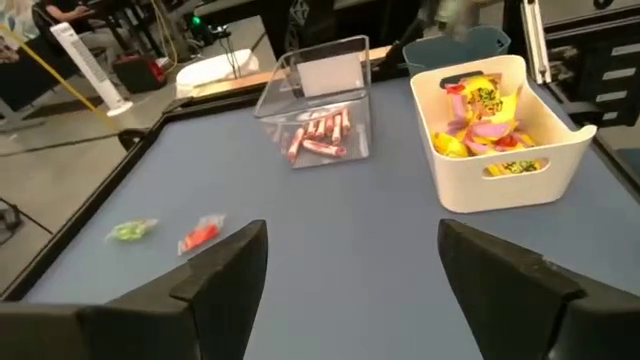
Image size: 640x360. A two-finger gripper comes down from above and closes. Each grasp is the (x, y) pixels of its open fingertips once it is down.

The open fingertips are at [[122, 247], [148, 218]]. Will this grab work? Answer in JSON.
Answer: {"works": true}

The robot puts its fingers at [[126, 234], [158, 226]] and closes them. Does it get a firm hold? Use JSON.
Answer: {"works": false, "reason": "finger_hits_object"}

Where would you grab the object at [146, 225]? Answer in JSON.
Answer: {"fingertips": [[120, 253], [143, 216]]}

